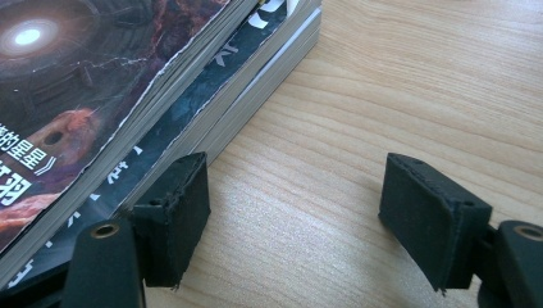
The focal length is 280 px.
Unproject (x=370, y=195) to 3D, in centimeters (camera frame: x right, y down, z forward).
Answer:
(3.9, 1.6, 10.9)

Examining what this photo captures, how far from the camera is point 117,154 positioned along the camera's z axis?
8.3cm

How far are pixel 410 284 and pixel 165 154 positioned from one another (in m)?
0.091

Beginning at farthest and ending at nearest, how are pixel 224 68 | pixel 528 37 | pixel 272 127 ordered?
pixel 528 37 > pixel 272 127 > pixel 224 68

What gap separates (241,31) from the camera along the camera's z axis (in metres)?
0.111

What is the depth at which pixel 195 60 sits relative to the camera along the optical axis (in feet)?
0.321

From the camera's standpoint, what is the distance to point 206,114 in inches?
3.77

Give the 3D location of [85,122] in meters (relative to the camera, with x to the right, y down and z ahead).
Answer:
(-0.056, -0.009, 0.084)

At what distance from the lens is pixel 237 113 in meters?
0.113

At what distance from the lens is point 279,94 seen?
0.438 feet

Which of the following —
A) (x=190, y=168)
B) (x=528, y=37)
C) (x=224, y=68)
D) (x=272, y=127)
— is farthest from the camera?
(x=528, y=37)

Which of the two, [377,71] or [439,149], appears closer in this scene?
[439,149]

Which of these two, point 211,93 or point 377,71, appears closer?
point 211,93

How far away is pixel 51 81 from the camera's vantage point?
0.305 ft

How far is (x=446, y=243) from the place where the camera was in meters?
0.064

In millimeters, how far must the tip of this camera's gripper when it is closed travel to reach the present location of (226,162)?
28

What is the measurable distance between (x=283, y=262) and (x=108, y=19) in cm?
11.4

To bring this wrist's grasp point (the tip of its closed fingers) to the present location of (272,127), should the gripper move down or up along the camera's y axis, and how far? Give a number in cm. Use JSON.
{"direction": "up", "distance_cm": 1.8}

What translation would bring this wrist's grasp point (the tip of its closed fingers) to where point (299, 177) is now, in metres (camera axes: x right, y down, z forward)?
(0.003, 0.003, 0.001)

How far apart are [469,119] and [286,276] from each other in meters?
0.107

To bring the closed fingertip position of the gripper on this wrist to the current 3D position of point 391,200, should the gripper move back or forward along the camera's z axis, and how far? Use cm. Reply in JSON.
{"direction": "back", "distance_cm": 2.7}

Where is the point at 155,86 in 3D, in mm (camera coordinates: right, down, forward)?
(-37, -21, 88)

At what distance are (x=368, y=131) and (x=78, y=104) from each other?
4.33 inches

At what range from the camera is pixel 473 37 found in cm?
15.1

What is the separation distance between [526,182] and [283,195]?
97 mm

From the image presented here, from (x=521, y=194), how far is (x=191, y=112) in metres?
0.129

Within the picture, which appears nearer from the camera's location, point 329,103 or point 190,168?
point 190,168
